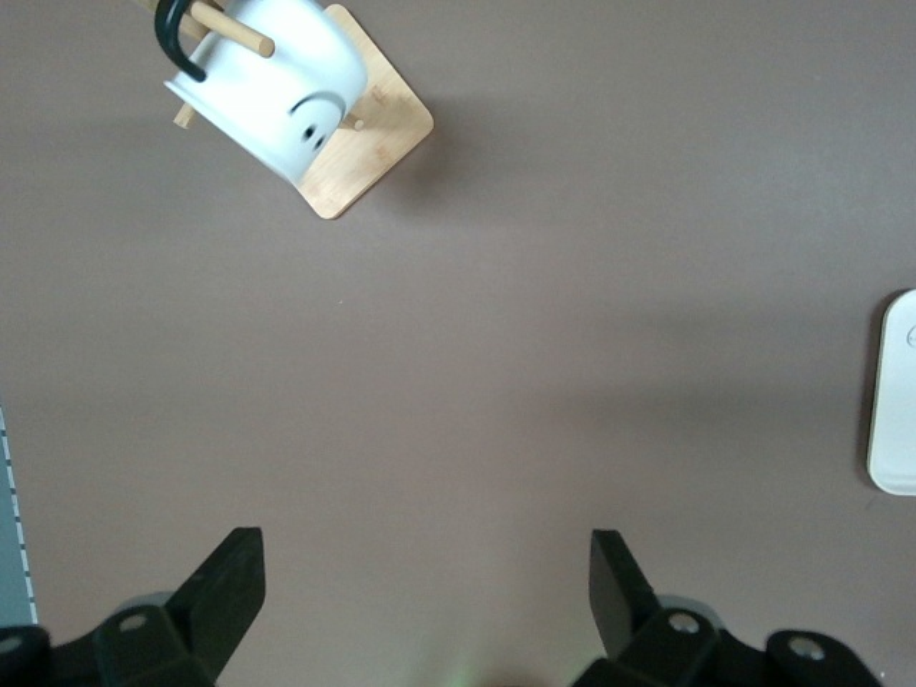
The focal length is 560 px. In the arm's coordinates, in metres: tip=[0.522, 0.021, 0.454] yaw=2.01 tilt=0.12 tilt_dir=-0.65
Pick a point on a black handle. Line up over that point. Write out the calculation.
Black handle: pixel (166, 29)
Spot straight below the gripper: (498, 345)
Offset right in the picture ≈ -0.150 m
Offset up in the picture ≈ 0.209 m
Picture right, in the arm's axes = (cos(yaw), sin(yaw)) = (cos(2.01), sin(2.01)) = (-0.425, 0.905)
Picture up, in the arm's axes = (-sin(yaw), cos(yaw)) = (-0.905, -0.425)
Move = offset right * picture right + offset up * picture up = -0.150 * (-0.425, 0.905) + 0.209 * (-0.905, -0.425) = (-0.125, -0.225) m
New position = tip + move = (0.522, 0.021) + (-0.125, -0.225) = (0.397, -0.204) m
Length of the move = sqrt((-0.125)^2 + (-0.225)^2) = 0.257 m
Lined up before the move (within 0.02 m)? 0.257 >= 0.02, so no
